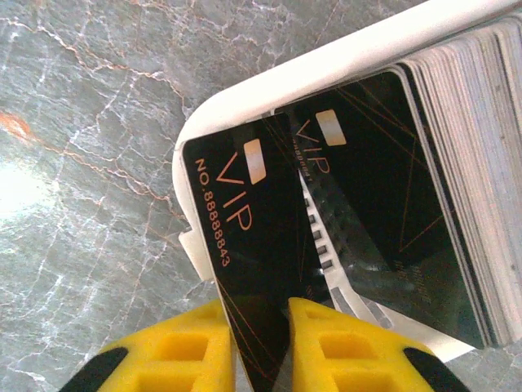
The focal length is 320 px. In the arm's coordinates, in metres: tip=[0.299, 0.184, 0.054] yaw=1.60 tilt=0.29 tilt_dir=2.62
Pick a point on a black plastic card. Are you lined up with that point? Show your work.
Black plastic card: pixel (236, 244)
Spot straight below the gripper: (265, 313)
Error right in the image ≈ -0.008 m
Error up in the image ≈ 0.027 m
Image right, in the arm's axes = (cos(yaw), sin(yaw)) = (cos(1.60), sin(1.60)) = (-0.029, 1.000)
Image up, in the arm's axes = (-sin(yaw), cos(yaw)) = (-1.000, -0.029)
Move = error right · image right + error up · image up = -0.008 · (-0.029, 1.000) + 0.027 · (-1.000, -0.029) = (-0.027, -0.009) m
New position = tip + move = (0.299, 0.184) + (-0.027, -0.009) = (0.272, 0.175) m
Length of the move = √((-0.027)² + (-0.009)²) = 0.028 m
Lined up (within 0.02 m)? 0.028 ≥ 0.02, so no
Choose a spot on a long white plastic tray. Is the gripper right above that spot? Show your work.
Long white plastic tray: pixel (326, 62)
Spot straight below the gripper: (265, 313)
Error right in the image ≈ 0.014 m
Error up in the image ≈ 0.069 m
Image right, in the arm's axes = (cos(yaw), sin(yaw)) = (cos(1.60), sin(1.60)) = (-0.029, 1.000)
Image up, in the arm's axes = (-sin(yaw), cos(yaw)) = (-1.000, -0.029)
Move = error right · image right + error up · image up = 0.014 · (-0.029, 1.000) + 0.069 · (-1.000, -0.029) = (-0.069, 0.012) m
New position = tip + move = (0.299, 0.184) + (-0.069, 0.012) = (0.230, 0.196) m
Length of the move = √((-0.069)² + 0.012²) = 0.070 m
Lined up (within 0.02 m)? 0.070 ≥ 0.02, so no
